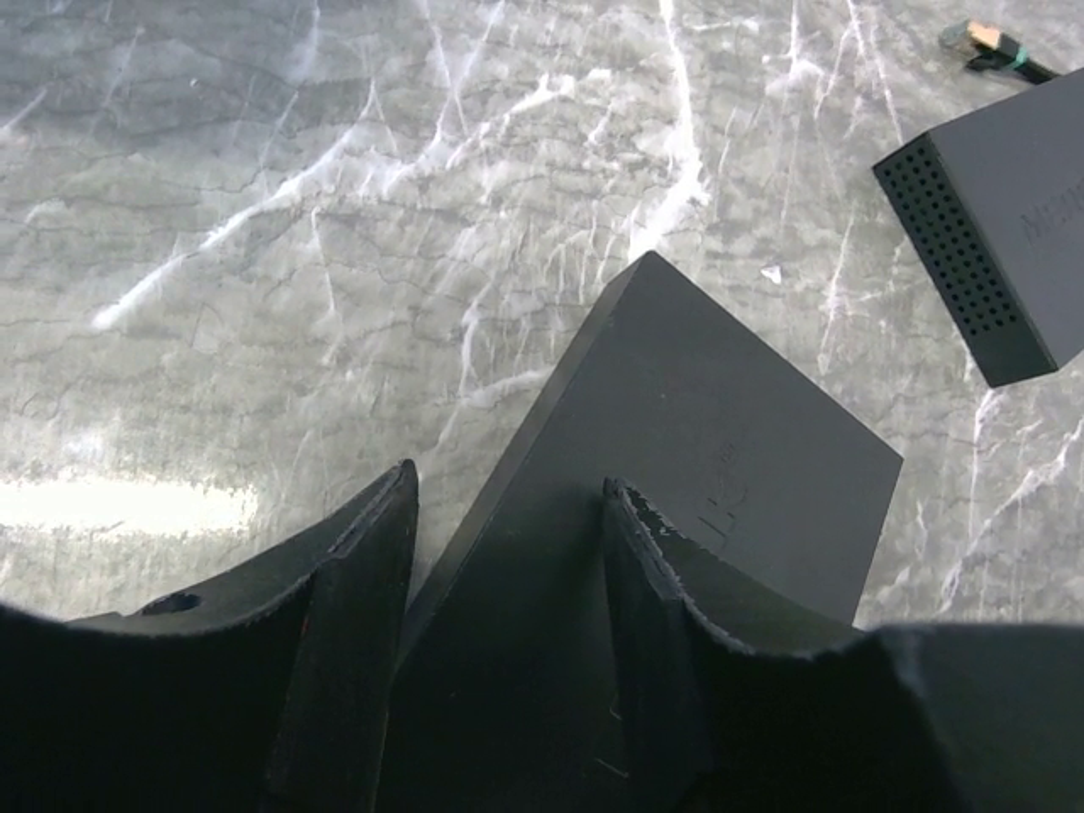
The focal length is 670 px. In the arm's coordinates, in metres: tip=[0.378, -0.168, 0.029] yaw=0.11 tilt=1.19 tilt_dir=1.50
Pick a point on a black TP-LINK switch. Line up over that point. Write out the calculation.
Black TP-LINK switch: pixel (984, 190)
Where the gripper would land: (513, 489)
Error right in the picture ≈ 0.180 m
Error up in the picture ≈ 0.123 m
Picture right, in the arm's axes = (cos(yaw), sin(yaw)) = (cos(0.11), sin(0.11)) = (0.994, 0.110)
Picture up, in the arm's axes = (-sin(yaw), cos(yaw)) = (-0.110, 0.994)
Move = error right × picture right + error up × picture up = 0.180 × (0.994, 0.110) + 0.123 × (-0.110, 0.994) = (0.165, 0.142) m
Goal = tip + move = (0.378, -0.168) + (0.165, 0.142) = (0.543, -0.026) m
Length of the move = √(0.165² + 0.142²) = 0.218 m
Lined up already (within 0.02 m)? 0.218 ≥ 0.02, so no
